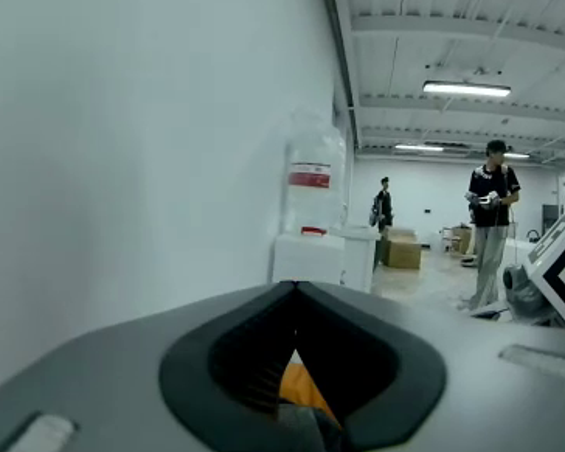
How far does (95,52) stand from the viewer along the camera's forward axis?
23.2cm

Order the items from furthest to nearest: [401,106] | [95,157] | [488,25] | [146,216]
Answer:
[401,106] > [488,25] > [146,216] > [95,157]

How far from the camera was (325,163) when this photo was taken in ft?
3.054

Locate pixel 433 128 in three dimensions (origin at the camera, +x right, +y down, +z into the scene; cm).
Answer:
(299.6, -181.0, 383.0)

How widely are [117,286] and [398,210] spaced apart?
494.8 centimetres

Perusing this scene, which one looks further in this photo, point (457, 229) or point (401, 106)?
point (457, 229)

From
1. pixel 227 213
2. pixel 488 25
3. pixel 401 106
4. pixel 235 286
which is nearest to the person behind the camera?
pixel 227 213

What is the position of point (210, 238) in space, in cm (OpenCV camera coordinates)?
(-18.6, 3.5, 60.6)

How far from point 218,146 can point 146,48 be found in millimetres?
293

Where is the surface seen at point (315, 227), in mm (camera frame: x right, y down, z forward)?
(138, 8, 981)

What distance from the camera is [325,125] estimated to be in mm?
970

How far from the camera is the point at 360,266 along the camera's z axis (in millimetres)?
1859

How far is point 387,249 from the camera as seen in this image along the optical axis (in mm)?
3894

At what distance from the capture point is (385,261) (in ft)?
12.788

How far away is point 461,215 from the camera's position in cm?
424.0

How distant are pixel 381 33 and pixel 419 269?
142.34 inches

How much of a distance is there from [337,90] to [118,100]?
306.6 centimetres

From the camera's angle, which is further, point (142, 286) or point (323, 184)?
point (323, 184)

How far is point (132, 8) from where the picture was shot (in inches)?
9.83

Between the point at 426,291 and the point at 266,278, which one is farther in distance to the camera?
the point at 426,291

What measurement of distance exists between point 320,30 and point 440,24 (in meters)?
1.243

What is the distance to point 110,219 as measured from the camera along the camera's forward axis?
0.340 meters

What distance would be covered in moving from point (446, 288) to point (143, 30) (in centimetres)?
376.4
